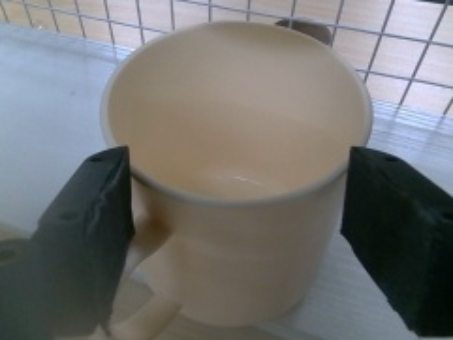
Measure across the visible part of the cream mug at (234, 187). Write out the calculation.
True size ≈ 12.2 cm
Edges: (231, 324), (239, 22)
Size in pixels = sqrt((239 - 231)^2 + (324 - 22)^2) = 302 px
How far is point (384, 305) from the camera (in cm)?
17.0
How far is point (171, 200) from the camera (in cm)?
9.3
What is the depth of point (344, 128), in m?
0.15
